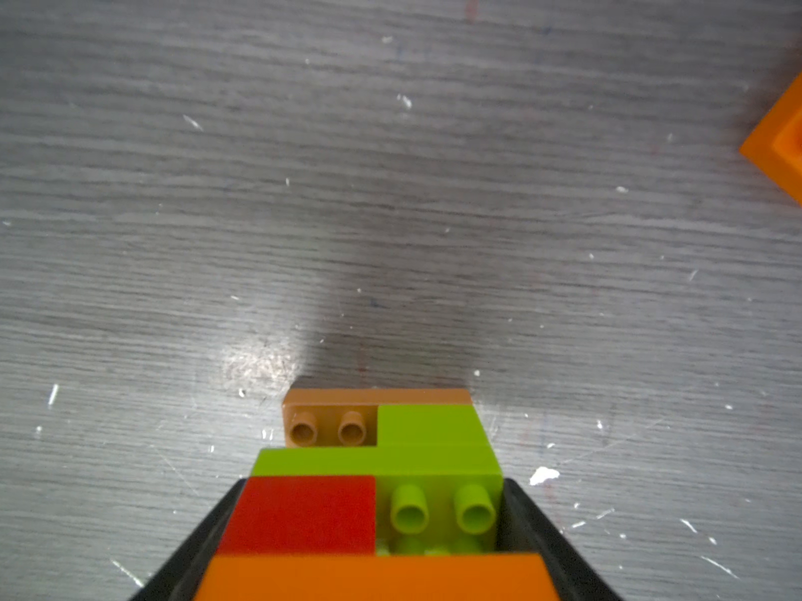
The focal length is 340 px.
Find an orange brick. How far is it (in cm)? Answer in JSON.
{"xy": [497, 577], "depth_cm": 6.1}
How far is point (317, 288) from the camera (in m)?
0.11
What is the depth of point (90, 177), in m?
0.10
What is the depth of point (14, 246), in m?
0.11
